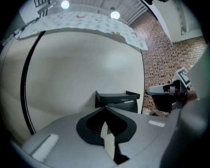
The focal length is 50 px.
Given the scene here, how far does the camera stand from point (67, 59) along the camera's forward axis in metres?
0.192

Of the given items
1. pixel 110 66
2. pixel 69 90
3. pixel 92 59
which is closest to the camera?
pixel 69 90

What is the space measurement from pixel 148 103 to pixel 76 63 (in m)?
2.280

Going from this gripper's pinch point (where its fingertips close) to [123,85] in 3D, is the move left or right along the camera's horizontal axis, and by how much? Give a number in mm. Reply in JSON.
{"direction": "right", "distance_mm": 100}

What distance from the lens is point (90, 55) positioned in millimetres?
228

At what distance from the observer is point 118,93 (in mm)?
259

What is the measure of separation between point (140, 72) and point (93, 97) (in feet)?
1.312

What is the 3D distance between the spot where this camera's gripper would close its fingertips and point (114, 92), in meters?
0.155

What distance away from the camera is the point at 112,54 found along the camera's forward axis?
269 mm

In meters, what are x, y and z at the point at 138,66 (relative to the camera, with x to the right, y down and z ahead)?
(0.277, -0.139, 0.345)

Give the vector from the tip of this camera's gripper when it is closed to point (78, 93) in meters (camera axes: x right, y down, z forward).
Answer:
(-0.125, -0.007, 0.094)

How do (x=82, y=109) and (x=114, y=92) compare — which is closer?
(x=82, y=109)

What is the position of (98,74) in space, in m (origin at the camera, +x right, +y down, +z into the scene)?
(-0.030, -0.045, 0.237)

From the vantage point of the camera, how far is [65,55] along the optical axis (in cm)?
18.8

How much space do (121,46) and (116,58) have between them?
0.411 ft

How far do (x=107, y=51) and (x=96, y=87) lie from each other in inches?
8.59

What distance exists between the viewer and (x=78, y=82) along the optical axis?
207 millimetres

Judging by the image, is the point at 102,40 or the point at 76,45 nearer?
the point at 76,45

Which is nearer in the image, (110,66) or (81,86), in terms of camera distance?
(81,86)

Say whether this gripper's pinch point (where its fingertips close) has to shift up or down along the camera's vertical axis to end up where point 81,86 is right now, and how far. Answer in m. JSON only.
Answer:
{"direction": "up", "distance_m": 0.037}

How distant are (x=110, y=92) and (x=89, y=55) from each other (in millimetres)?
218

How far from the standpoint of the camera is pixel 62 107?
0.572 ft

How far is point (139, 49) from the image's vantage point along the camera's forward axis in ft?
1.251

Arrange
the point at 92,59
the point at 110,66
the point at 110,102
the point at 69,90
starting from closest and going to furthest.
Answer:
1. the point at 110,102
2. the point at 69,90
3. the point at 92,59
4. the point at 110,66

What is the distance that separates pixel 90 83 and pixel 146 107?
2.208 m

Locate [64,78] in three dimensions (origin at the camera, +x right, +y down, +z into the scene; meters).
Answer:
(-0.180, -0.021, 0.186)

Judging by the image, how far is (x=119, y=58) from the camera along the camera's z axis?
285 millimetres
